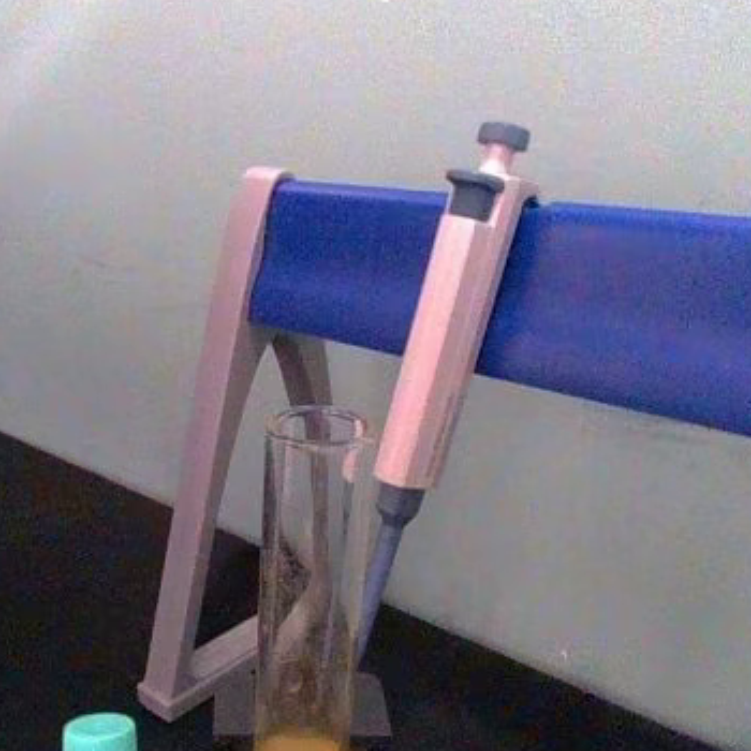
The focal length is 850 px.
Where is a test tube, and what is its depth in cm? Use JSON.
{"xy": [318, 462], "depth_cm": 11.4}
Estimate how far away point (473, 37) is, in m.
0.421
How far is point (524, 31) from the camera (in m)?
0.403
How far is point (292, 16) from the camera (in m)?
0.490
